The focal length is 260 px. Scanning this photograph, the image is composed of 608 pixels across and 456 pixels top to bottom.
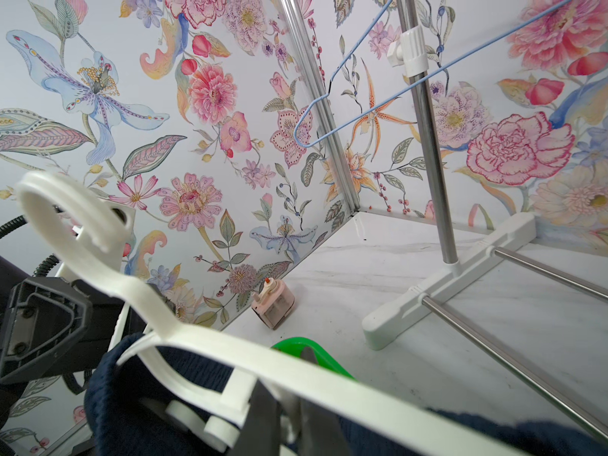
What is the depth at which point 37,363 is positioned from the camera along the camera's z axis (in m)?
0.152

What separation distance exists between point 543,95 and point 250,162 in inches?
23.45

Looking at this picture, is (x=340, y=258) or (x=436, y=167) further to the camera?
(x=340, y=258)

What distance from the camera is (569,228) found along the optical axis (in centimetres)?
49.6

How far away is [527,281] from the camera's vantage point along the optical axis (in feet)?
1.485

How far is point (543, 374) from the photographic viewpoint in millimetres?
348

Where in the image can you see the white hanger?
[166,328]

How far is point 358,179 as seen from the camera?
844mm

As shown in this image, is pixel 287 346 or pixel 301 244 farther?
pixel 301 244

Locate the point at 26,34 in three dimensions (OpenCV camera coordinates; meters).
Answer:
(-0.495, -0.320, 0.409)

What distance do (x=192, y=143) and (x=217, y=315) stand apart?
0.441 meters

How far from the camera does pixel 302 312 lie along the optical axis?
1.921ft

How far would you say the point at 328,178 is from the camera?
2.794ft

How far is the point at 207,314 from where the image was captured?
700 millimetres

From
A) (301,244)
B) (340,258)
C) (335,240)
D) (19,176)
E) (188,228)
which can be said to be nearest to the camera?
(19,176)

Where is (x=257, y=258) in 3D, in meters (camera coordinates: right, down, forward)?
(-0.142, 0.083, 0.761)

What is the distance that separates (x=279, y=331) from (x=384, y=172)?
1.635 ft

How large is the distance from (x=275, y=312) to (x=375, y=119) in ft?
1.710
